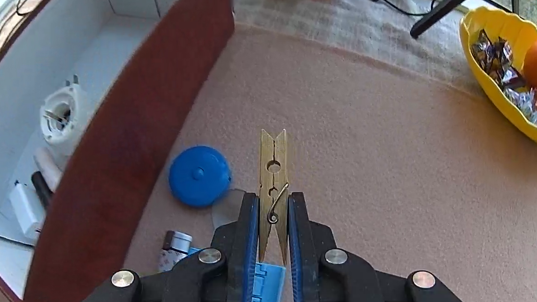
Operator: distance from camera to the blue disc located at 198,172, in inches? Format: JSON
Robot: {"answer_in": 9}
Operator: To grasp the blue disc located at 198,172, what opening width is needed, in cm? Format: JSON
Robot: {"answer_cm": 5}
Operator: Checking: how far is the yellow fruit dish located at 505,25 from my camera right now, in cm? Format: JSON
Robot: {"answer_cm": 29}
